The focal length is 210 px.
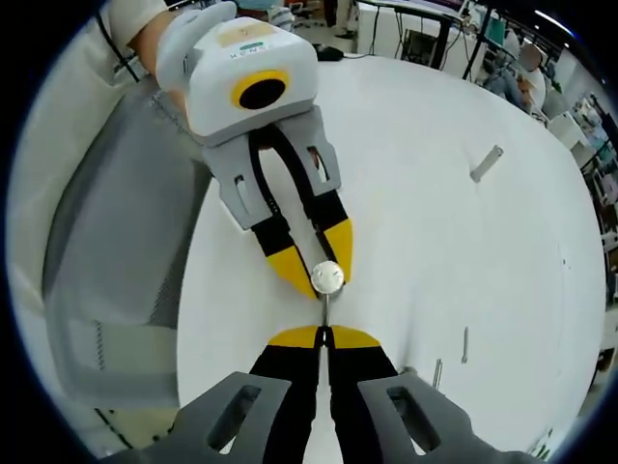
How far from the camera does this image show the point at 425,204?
0.650 feet

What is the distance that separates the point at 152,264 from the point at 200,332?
0.412 ft

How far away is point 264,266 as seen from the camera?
7.26 inches

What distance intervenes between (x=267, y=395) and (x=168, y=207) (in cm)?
27.2

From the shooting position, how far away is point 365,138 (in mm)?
232

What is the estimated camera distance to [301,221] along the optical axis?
0.648 ft

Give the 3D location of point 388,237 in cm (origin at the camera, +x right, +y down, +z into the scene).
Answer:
(6.6, 0.2, 18.8)

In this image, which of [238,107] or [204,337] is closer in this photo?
[238,107]

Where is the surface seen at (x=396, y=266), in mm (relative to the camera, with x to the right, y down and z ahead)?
(71, 28, 179)

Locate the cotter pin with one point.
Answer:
(326,306)

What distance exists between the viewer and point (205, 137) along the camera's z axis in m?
0.090

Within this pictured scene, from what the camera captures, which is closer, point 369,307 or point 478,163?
point 369,307

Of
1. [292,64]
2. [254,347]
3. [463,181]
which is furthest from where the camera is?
[463,181]

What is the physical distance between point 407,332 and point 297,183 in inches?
6.15

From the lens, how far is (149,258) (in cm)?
19.9

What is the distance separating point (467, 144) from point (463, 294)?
0.226 m

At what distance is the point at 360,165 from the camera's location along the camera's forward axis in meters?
0.217

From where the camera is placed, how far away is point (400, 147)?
0.742ft
